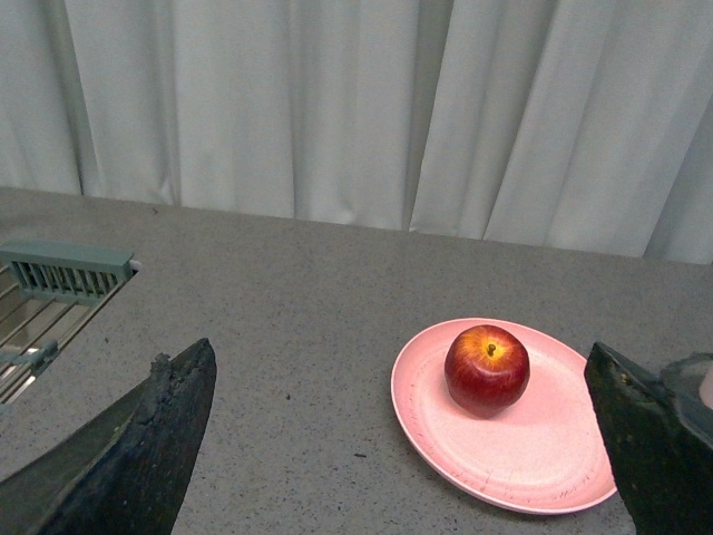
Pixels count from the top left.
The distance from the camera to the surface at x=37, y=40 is 673 mm.
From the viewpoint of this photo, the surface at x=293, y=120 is 693 mm away.
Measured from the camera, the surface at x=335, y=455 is 395 mm away.
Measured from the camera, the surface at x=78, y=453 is 65 mm away.
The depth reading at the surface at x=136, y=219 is 744 mm.
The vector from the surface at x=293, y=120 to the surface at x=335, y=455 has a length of 506 mm.
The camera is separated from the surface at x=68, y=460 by 64 mm.
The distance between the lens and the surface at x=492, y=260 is 697 mm.
